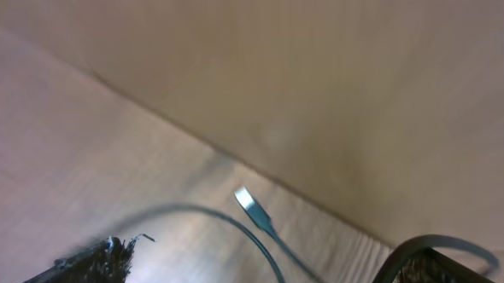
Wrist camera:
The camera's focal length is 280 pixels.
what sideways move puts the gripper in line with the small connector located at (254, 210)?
0.5 inches to the left
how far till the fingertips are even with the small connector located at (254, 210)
5.4 inches
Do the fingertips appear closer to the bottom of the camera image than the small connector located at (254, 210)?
yes
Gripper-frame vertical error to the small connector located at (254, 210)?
3.2 inches down
